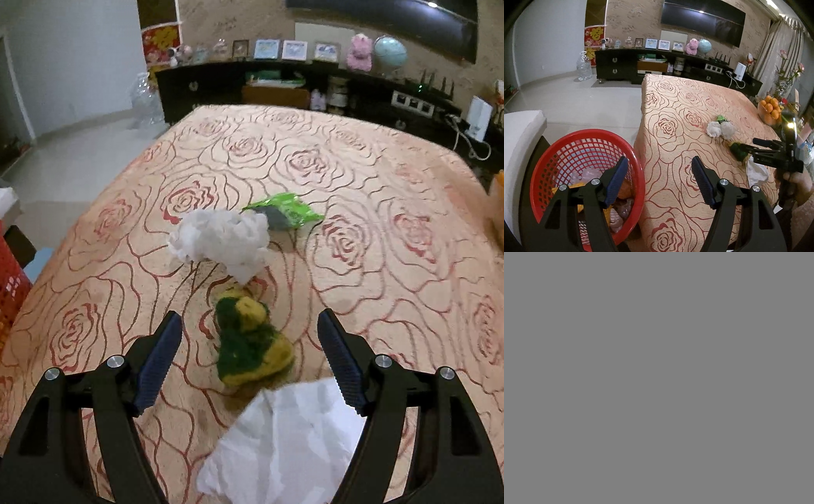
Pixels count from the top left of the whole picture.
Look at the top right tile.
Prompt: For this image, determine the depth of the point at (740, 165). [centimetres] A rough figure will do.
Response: 26

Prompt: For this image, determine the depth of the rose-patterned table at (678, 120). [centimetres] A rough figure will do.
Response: 35

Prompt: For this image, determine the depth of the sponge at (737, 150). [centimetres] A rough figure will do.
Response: 27

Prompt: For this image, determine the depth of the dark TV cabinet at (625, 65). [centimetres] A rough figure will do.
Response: 119

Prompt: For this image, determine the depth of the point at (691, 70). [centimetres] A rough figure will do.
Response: 122

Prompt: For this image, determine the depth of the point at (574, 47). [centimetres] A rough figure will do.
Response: 119

